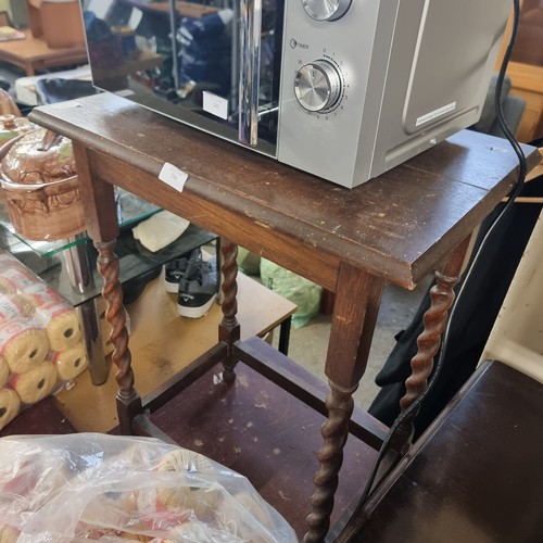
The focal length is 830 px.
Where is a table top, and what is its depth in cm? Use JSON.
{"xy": [295, 198], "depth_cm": 123.8}
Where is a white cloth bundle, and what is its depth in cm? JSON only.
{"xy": [160, 230], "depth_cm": 191.6}
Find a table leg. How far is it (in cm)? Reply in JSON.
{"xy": [109, 272], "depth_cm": 153.6}
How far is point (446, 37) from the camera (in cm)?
123.9
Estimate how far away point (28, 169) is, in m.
1.60
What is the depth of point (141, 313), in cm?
210.5
